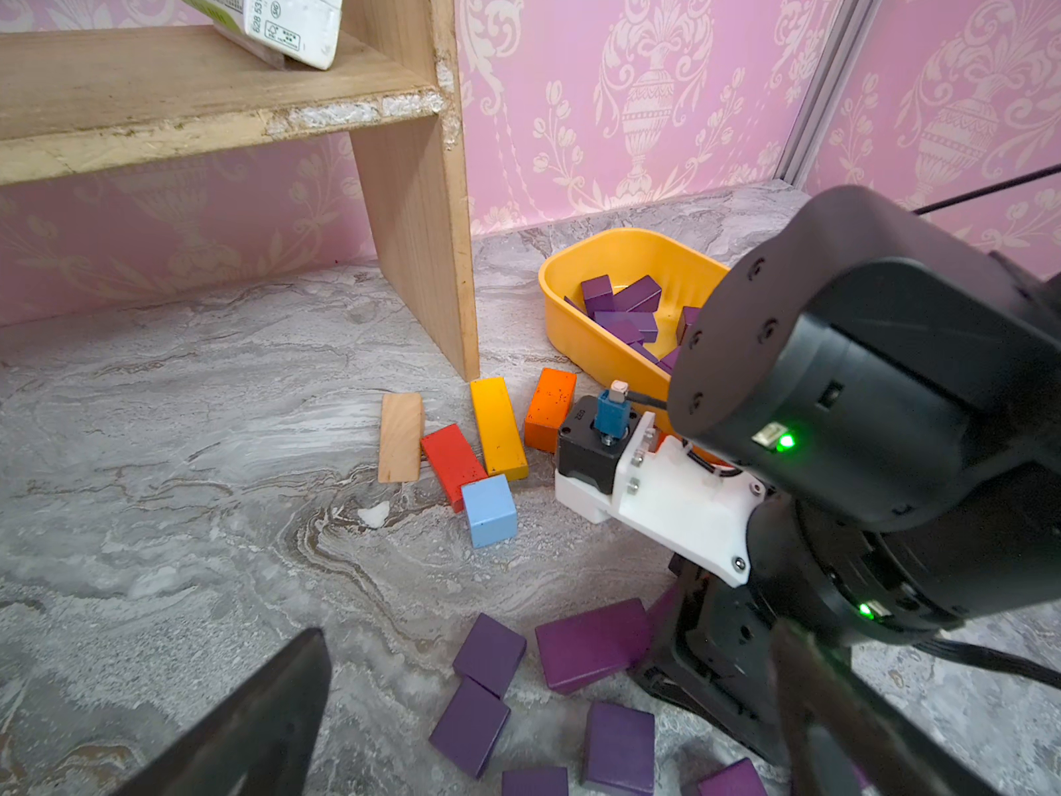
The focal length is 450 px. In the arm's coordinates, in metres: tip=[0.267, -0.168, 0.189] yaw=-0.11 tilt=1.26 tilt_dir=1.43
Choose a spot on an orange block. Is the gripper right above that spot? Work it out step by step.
Orange block: at (549, 409)
Spot straight below the gripper: (524, 766)
Error right in the picture ≈ 0.012 m
Error up in the picture ≈ 0.204 m
Picture right, in the arm's axes = (cos(yaw), sin(yaw)) = (cos(-0.11), sin(-0.11)) = (0.994, -0.110)
Picture up, in the arm's axes = (-sin(yaw), cos(yaw)) = (0.110, 0.994)
Move = error right · picture right + error up · picture up = 0.012 · (0.994, -0.110) + 0.204 · (0.110, 0.994) = (0.034, 0.201) m
Goal = tip + move = (0.267, -0.168) + (0.034, 0.201) = (0.301, 0.033) m
Distance to move = √(0.034² + 0.201²) = 0.204 m
Lined up (within 0.02 m)? 0.204 ≥ 0.02, so no
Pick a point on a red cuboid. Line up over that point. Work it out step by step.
Red cuboid: at (453, 461)
Spot straight below the gripper: (524, 766)
Error right in the picture ≈ -0.058 m
Error up in the picture ≈ 0.166 m
Picture right, in the arm's axes = (cos(yaw), sin(yaw)) = (cos(-0.11), sin(-0.11)) = (0.994, -0.110)
Picture up, in the arm's axes = (-sin(yaw), cos(yaw)) = (0.110, 0.994)
Move = error right · picture right + error up · picture up = -0.058 · (0.994, -0.110) + 0.166 · (0.110, 0.994) = (-0.039, 0.171) m
Goal = tip + move = (0.267, -0.168) + (-0.039, 0.171) = (0.228, 0.003) m
Distance to move = √((-0.039)² + 0.171²) = 0.175 m
Lined up to begin with (within 0.02 m)? 0.175 ≥ 0.02, so no
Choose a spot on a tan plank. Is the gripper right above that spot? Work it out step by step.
Tan plank: at (401, 438)
Spot straight below the gripper: (524, 766)
Error right in the picture ≈ -0.099 m
Error up in the picture ≈ 0.185 m
Picture right, in the arm's axes = (cos(yaw), sin(yaw)) = (cos(-0.11), sin(-0.11)) = (0.994, -0.110)
Picture up, in the arm's axes = (-sin(yaw), cos(yaw)) = (0.110, 0.994)
Move = error right · picture right + error up · picture up = -0.099 · (0.994, -0.110) + 0.185 · (0.110, 0.994) = (-0.078, 0.195) m
Goal = tip + move = (0.267, -0.168) + (-0.078, 0.195) = (0.189, 0.027) m
Distance to move = √((-0.078)² + 0.195²) = 0.210 m
Lined up (within 0.02 m)? 0.210 ≥ 0.02, so no
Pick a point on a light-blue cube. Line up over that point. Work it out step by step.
Light-blue cube: at (490, 509)
Spot straight below the gripper: (524, 766)
Error right in the picture ≈ -0.026 m
Error up in the picture ≈ 0.121 m
Picture right, in the arm's axes = (cos(yaw), sin(yaw)) = (cos(-0.11), sin(-0.11)) = (0.994, -0.110)
Picture up, in the arm's axes = (-sin(yaw), cos(yaw)) = (0.110, 0.994)
Move = error right · picture right + error up · picture up = -0.026 · (0.994, -0.110) + 0.121 · (0.110, 0.994) = (-0.013, 0.123) m
Goal = tip + move = (0.267, -0.168) + (-0.013, 0.123) = (0.254, -0.045) m
Distance to move = √((-0.013)² + 0.123²) = 0.124 m
Lined up to begin with (within 0.02 m)? 0.124 ≥ 0.02, so no
